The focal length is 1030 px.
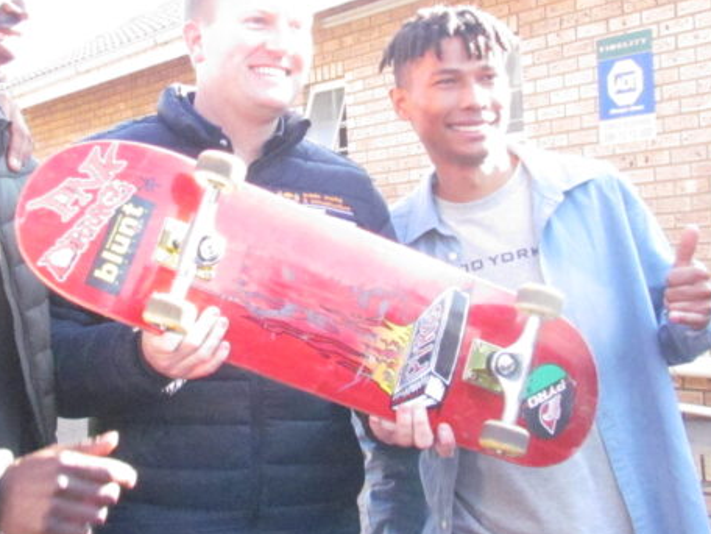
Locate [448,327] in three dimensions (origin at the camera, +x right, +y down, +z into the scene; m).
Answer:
(0.19, 0.13, 2.22)

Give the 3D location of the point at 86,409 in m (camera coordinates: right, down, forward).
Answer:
(-0.51, 0.27, 1.93)

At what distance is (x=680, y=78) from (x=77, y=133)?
26.8 feet

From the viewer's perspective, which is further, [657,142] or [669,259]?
[657,142]

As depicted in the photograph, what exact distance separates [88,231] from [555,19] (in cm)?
532

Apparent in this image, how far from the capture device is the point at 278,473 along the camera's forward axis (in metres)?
2.00

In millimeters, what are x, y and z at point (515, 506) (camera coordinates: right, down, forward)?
(325, 495, 2204)

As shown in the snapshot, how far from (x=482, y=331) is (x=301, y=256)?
42cm

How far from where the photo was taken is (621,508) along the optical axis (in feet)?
7.25

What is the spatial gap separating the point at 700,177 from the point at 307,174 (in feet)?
14.1

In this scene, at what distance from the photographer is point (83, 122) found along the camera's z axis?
12158 mm

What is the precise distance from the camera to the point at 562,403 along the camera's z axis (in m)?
2.18

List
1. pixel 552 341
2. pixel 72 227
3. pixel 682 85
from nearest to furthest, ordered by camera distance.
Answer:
1. pixel 72 227
2. pixel 552 341
3. pixel 682 85

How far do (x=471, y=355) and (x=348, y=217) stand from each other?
40 cm

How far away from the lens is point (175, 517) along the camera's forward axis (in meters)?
1.93

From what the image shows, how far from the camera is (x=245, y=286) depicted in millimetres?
2093

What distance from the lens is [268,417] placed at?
204 cm

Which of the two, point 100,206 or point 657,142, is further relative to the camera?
point 657,142

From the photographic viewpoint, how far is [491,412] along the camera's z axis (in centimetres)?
224

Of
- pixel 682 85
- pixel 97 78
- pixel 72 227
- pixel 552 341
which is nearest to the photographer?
pixel 72 227

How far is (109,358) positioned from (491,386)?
828 millimetres

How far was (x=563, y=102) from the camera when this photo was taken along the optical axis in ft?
21.9

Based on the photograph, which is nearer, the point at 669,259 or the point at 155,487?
the point at 155,487
